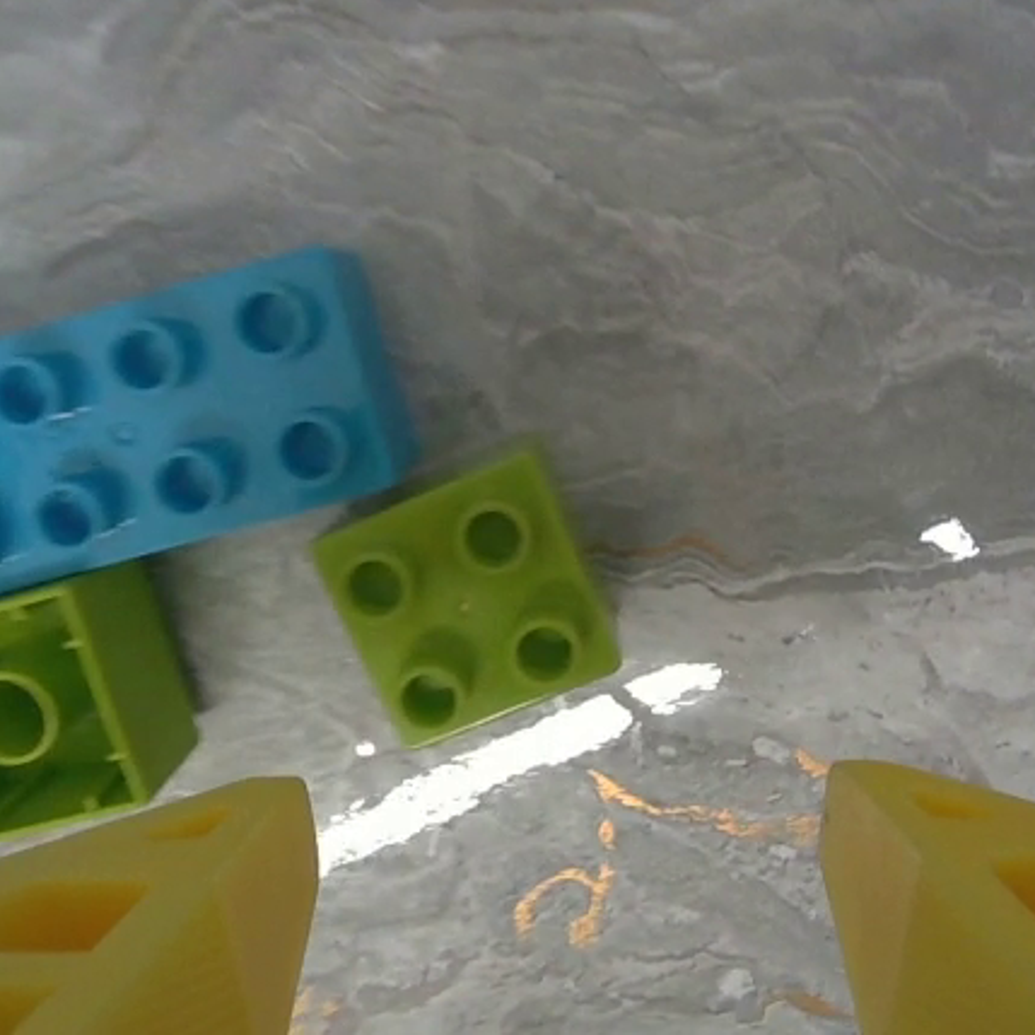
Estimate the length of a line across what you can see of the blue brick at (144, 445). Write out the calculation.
Real size ≈ 3.2 cm
Edge pixels: (104, 306), (174, 547)
Size in the image = sqrt((174 - 104)^2 + (547 - 306)^2) = 251 px
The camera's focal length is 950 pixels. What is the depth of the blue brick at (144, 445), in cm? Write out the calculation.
Distance = focal length * real size / size in the image = 950 * 3.2 / 251 = 12.1 cm
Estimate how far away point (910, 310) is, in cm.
13.2
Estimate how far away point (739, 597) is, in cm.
14.0
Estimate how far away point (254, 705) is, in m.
0.145
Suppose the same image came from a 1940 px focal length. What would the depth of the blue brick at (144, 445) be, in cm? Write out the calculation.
Distance = focal length * real size / size in the image = 1940 * 3.2 / 251 = 24.7 cm
